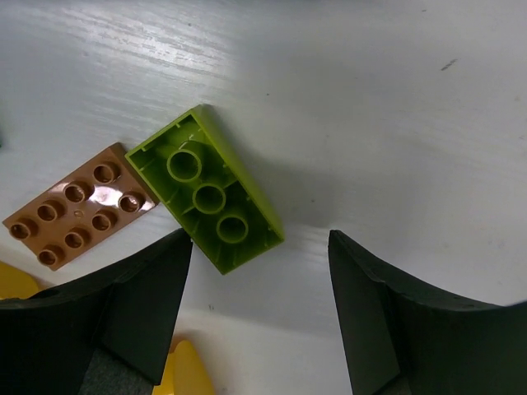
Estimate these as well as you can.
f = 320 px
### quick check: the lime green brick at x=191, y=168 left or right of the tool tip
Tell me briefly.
For alignment with the lime green brick at x=191, y=168, the direction of travel is left.

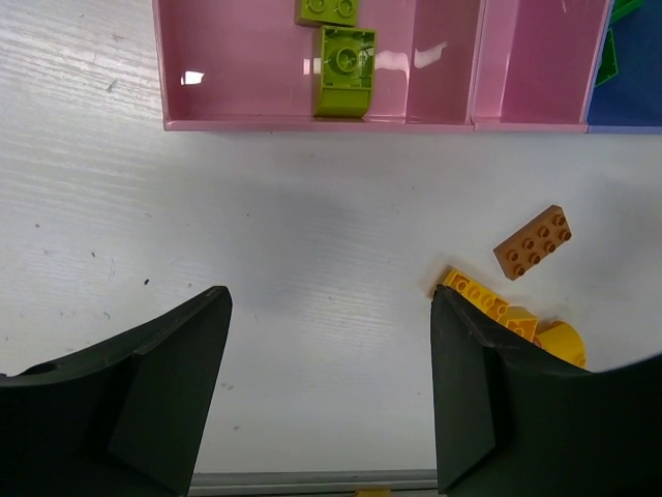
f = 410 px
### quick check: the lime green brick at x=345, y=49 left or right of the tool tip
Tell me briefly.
For alignment with the lime green brick at x=345, y=49, the direction of travel is right.

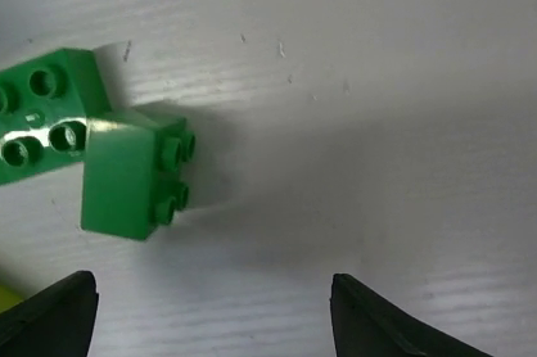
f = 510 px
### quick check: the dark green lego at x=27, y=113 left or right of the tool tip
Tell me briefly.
For alignment with the dark green lego at x=27, y=113, the direction of travel is left.

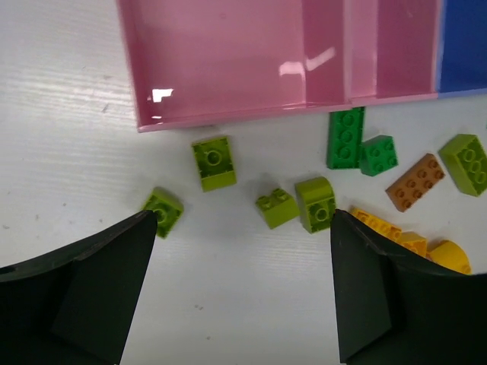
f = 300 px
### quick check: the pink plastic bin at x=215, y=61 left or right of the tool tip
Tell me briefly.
For alignment with the pink plastic bin at x=215, y=61, the direction of travel is left.

